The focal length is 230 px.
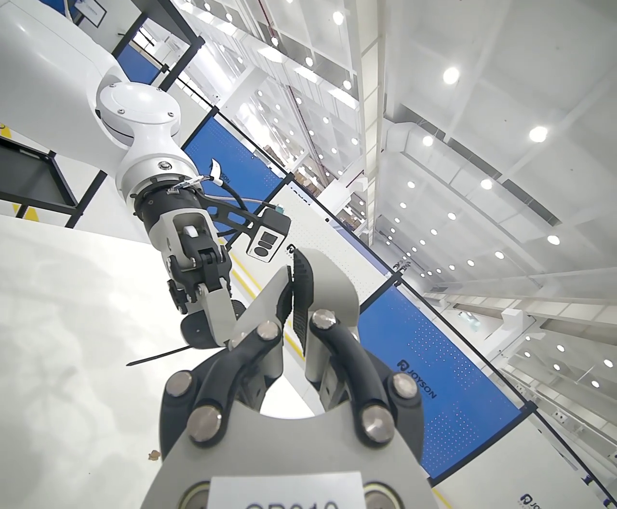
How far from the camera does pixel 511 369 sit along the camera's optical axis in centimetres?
511.0

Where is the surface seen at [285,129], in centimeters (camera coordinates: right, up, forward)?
(-47.8, 321.0, 629.9)

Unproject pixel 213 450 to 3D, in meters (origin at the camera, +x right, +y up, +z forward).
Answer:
(-0.021, -0.048, 0.055)

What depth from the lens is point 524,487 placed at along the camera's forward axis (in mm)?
1453

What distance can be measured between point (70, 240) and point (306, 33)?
17.767ft

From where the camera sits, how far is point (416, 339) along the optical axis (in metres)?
1.766

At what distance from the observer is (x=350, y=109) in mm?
4609

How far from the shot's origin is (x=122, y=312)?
374 mm

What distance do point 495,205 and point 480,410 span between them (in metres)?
4.310

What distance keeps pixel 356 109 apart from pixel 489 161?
2547mm

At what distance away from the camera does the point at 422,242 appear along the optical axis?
7.269 metres

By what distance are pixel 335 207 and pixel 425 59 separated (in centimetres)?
301.0

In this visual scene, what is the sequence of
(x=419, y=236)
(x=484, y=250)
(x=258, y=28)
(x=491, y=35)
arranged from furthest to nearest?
(x=419, y=236) → (x=484, y=250) → (x=258, y=28) → (x=491, y=35)

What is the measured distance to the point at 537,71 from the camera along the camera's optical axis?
249.8 cm

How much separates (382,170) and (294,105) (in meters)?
2.730

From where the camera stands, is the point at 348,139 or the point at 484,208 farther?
the point at 348,139

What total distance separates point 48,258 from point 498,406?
7.816 feet

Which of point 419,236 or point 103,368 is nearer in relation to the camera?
point 103,368

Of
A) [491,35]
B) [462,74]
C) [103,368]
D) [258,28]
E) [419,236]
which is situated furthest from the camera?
[419,236]

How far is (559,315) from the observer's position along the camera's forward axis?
4.019m

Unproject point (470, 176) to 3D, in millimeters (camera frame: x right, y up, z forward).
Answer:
(3225, 1416, 4431)

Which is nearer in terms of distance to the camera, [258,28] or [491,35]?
[491,35]

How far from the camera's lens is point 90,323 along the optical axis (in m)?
0.321
